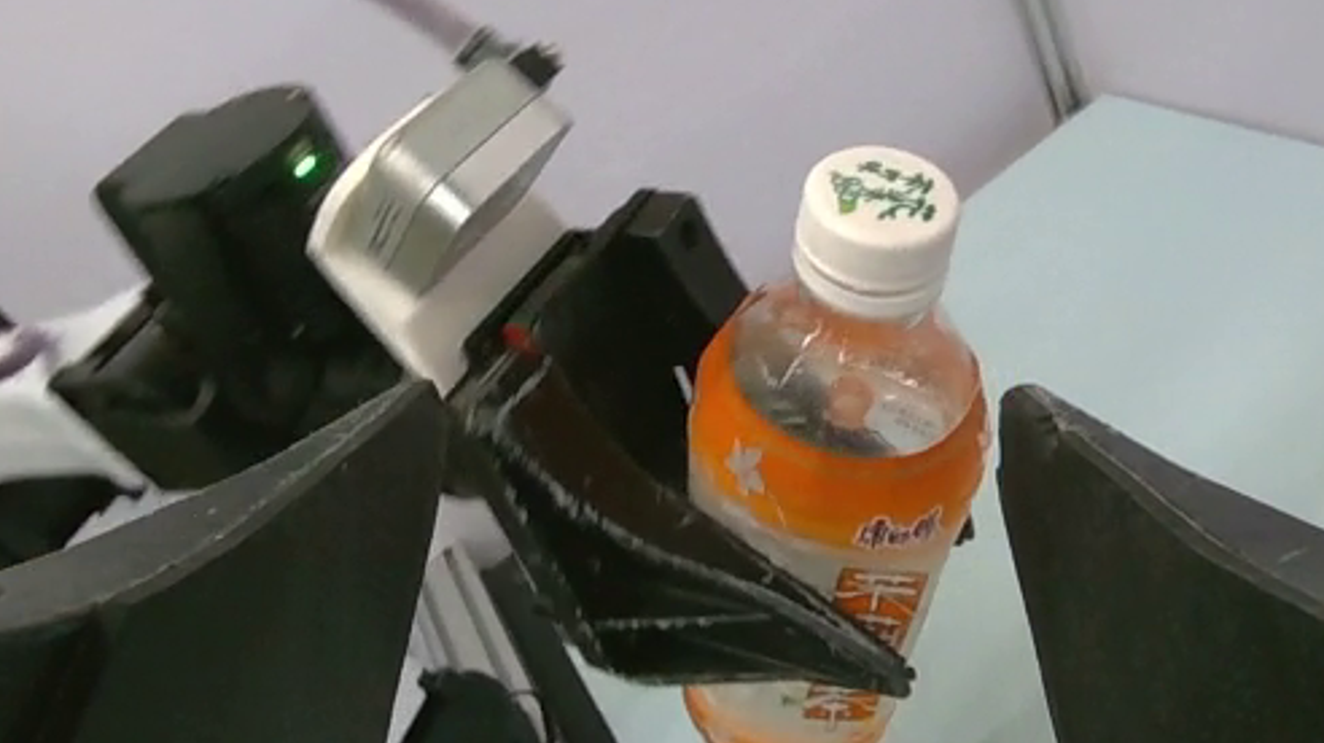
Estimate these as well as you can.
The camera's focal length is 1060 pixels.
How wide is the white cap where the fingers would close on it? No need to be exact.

Approximately 29 mm.

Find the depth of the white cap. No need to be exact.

Approximately 199 mm.

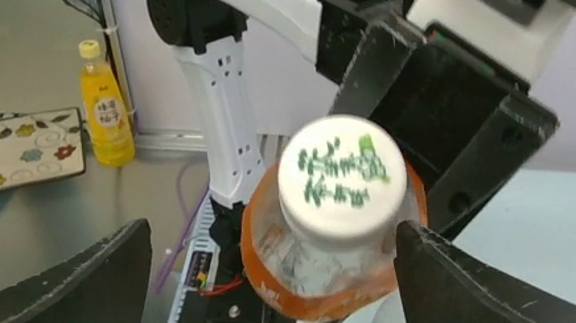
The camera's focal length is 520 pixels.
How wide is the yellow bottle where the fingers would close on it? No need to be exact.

Approximately 57 mm.

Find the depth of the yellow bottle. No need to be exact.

Approximately 847 mm.

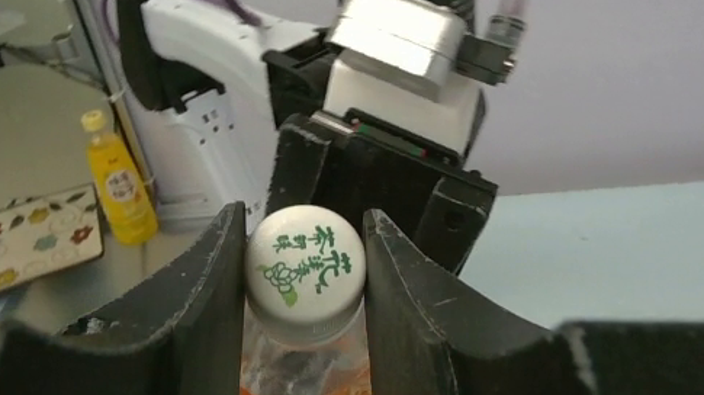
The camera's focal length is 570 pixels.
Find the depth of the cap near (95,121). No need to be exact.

Approximately 781 mm.

